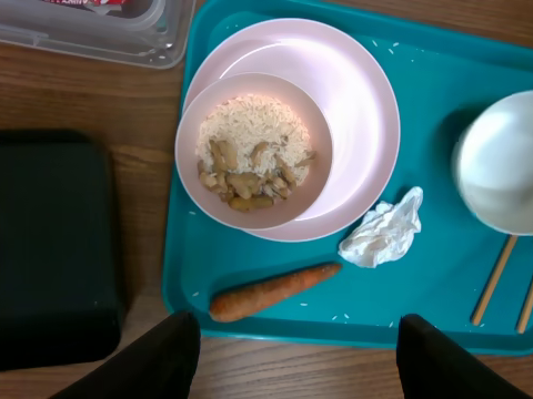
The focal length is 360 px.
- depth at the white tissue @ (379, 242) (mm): 329
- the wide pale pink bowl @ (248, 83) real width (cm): 12.1
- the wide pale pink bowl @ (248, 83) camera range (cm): 28.2
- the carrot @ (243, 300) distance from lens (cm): 32.1
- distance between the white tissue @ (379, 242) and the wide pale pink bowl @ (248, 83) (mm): 178
